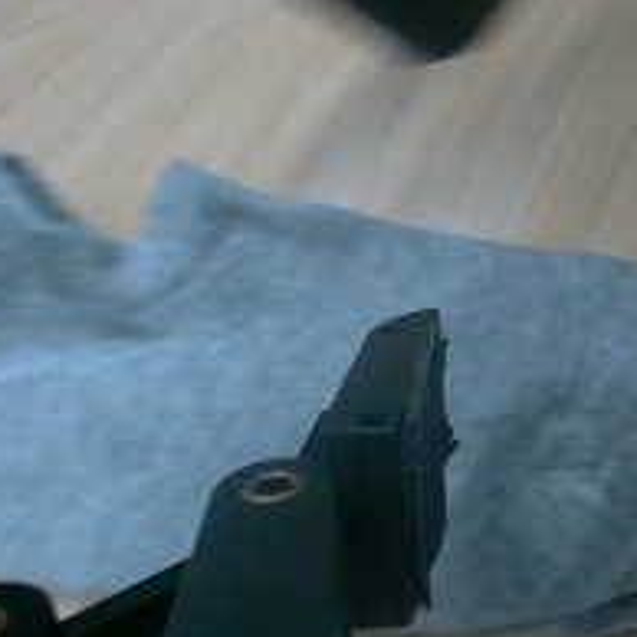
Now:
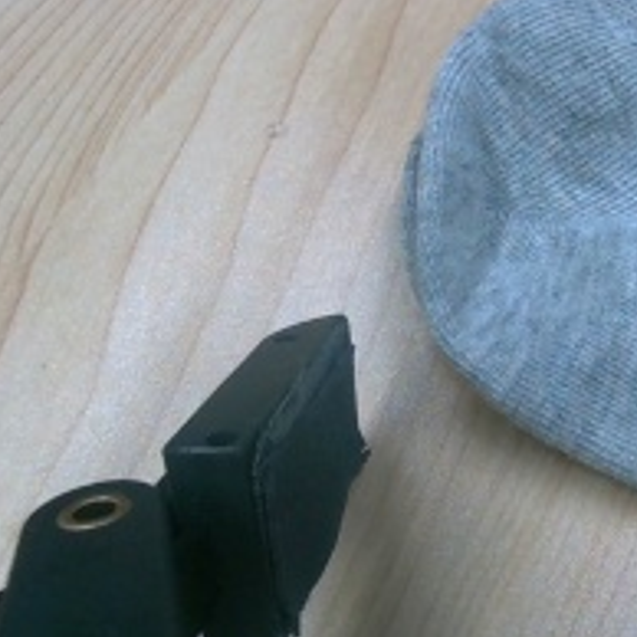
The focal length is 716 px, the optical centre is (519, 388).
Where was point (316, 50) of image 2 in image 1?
hidden
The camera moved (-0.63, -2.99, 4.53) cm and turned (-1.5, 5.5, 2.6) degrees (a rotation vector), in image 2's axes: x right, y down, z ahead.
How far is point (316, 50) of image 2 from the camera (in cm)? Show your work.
In image 1: hidden, so can't triangulate
Estimated depth: about 14.4 cm
